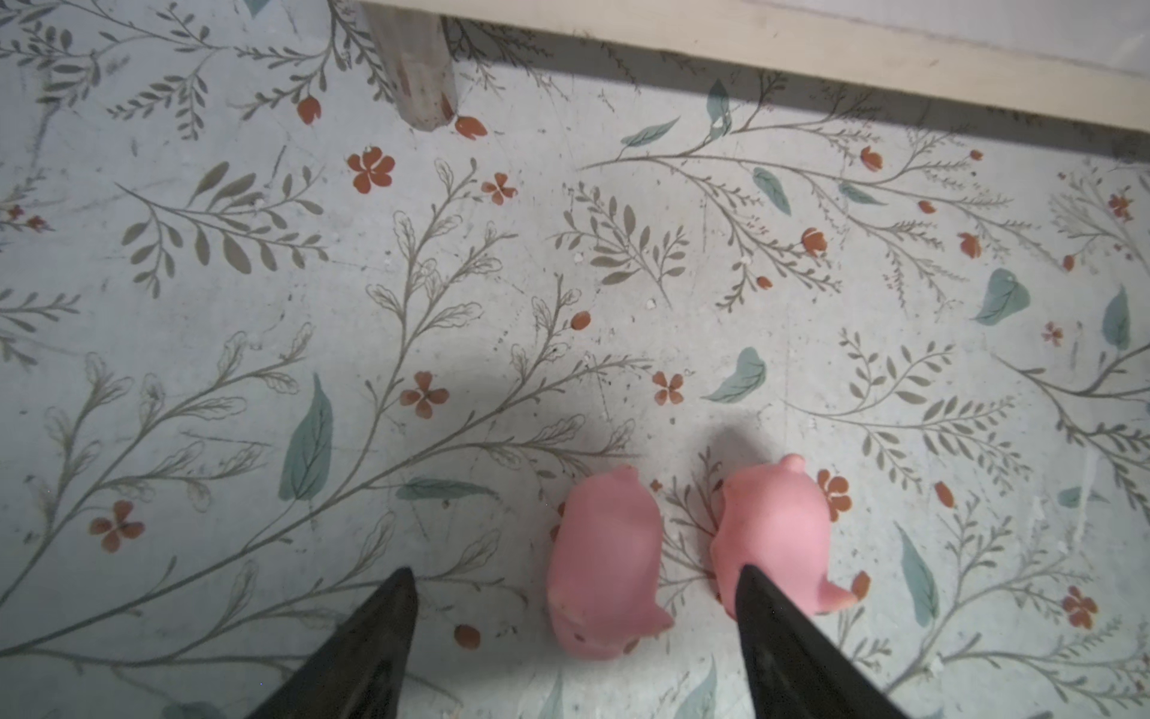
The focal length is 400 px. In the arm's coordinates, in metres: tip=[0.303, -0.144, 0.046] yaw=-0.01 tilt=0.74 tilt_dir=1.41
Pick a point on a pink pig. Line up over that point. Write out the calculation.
Pink pig: pixel (604, 610)
Going straight down, the gripper lands at: (567, 583)
Gap right in the picture ~ 0.010 m
Gap up in the picture ~ -0.007 m
Picture right, in the arm's axes = (cos(yaw), sin(yaw)) = (cos(-0.01), sin(-0.01)) = (1.000, -0.010)
Picture up, in the arm's axes = (-sin(yaw), cos(yaw)) = (0.010, 1.000)
Move = gap right * picture right + gap up * picture up = 0.010 * (1.000, -0.010) + (-0.007) * (0.010, 1.000) = (0.010, -0.007) m
New position = tip + move = (0.303, -0.144) + (0.010, -0.007) = (0.313, -0.151) m
Distance to move = sqrt(0.010**2 + (-0.007)**2) = 0.012 m
Already lined up (within 0.02 m)? 0.012 < 0.02, so yes
